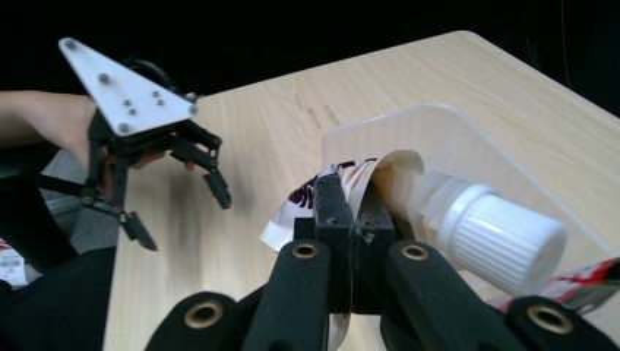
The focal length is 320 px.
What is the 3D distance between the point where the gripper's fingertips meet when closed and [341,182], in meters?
0.006

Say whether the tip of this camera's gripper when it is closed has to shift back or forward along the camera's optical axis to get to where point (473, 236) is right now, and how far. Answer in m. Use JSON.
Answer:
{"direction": "back", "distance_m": 0.025}

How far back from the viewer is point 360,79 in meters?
0.506

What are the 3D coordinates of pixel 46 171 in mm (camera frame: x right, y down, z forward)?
(-1180, -16, 1411)

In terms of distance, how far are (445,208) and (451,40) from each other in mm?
571

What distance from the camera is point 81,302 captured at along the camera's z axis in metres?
0.336

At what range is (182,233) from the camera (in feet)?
1.125

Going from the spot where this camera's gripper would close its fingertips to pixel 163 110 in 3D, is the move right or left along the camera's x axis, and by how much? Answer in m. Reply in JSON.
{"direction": "left", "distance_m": 0.120}

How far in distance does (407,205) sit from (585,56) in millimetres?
1574

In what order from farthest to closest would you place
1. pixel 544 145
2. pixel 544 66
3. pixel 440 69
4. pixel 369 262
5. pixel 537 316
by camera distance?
pixel 544 66 → pixel 440 69 → pixel 544 145 → pixel 369 262 → pixel 537 316

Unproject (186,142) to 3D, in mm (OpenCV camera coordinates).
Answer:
(-119, -32, 306)

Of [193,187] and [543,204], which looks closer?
[543,204]

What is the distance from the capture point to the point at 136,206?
14.80 inches

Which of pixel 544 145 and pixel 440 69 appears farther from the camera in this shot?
pixel 440 69

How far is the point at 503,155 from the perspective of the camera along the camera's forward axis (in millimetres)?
244

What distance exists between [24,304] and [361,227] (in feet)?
1.410

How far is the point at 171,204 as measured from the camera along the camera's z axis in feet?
1.226

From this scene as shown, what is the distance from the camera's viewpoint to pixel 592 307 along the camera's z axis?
0.534 ft

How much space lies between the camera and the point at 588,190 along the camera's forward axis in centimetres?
32.6

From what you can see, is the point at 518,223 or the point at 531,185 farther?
the point at 531,185

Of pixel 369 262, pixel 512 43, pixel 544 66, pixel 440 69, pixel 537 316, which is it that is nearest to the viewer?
pixel 537 316

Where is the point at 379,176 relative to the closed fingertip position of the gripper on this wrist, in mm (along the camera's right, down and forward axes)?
(18, -6, 12)

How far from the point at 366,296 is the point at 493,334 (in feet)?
0.111

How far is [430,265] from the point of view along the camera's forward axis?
0.212 feet

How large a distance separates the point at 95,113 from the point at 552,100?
0.535m

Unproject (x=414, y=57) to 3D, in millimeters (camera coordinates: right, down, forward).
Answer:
(177, -198, 534)

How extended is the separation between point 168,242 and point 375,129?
0.243 metres
